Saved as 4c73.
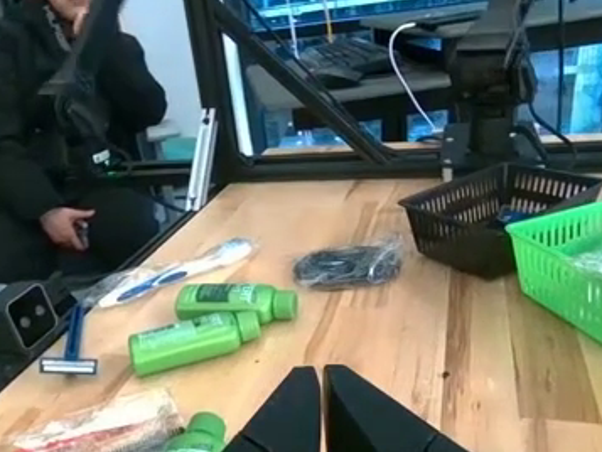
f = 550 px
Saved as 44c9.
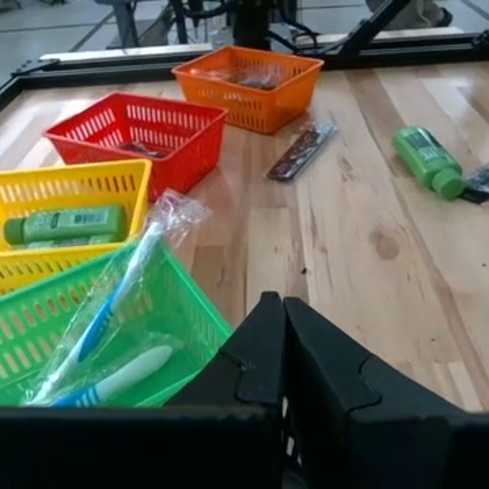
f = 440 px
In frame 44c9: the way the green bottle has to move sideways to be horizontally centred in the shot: left.
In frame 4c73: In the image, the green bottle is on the left.
